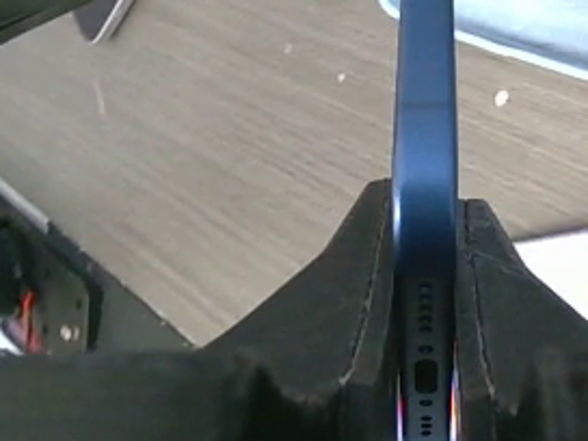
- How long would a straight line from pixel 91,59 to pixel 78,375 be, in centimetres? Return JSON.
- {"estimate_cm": 48.2}
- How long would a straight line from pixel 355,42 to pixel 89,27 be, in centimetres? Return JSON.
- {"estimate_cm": 19.2}
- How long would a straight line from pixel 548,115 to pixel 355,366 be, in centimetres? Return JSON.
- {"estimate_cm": 21.5}
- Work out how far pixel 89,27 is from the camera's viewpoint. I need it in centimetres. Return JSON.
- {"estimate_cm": 46.9}
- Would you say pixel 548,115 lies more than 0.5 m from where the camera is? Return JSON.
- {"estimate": false}
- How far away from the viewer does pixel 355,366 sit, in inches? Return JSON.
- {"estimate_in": 3.0}
